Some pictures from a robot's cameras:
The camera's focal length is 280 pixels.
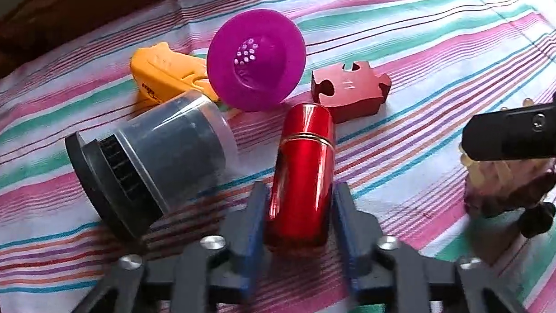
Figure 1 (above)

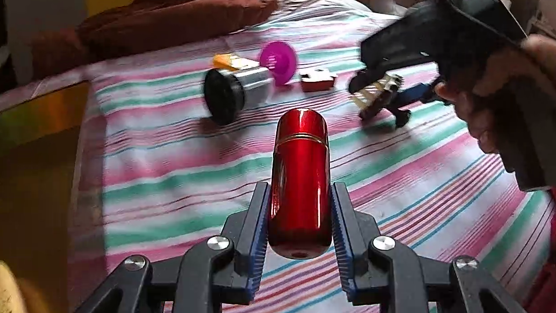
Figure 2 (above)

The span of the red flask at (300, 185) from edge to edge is 0.025 metres.
